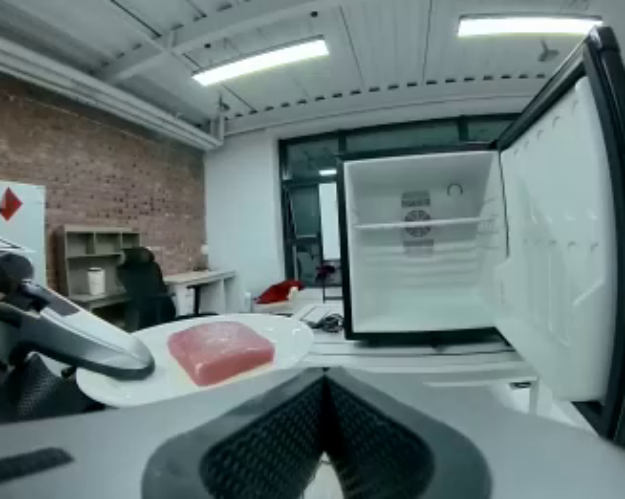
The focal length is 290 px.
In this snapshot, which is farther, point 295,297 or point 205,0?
point 295,297

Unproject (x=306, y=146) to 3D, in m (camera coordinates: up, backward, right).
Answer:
(1.537, -4.109, -0.095)

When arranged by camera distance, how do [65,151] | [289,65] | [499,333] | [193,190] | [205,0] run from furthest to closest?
1. [193,190]
2. [289,65]
3. [65,151]
4. [205,0]
5. [499,333]

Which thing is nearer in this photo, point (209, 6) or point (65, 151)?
point (209, 6)

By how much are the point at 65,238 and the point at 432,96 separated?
4287 millimetres

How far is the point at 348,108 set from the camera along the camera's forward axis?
11.508ft

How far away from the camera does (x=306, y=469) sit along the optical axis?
9.6cm

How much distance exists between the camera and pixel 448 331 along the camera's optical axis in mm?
639

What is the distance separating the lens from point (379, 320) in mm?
732

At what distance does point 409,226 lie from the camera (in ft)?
2.617

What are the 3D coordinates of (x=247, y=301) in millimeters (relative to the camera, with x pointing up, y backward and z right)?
(-602, -3297, -754)

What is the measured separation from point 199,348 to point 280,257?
12.661 ft

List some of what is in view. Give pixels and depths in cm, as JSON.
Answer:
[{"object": "fridge door", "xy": [570, 230], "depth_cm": 31.4}]

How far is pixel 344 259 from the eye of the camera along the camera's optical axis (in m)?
0.695

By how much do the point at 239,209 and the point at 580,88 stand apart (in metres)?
4.137

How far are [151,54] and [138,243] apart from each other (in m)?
1.948

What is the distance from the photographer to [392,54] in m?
2.513

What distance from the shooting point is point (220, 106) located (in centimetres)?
292.5
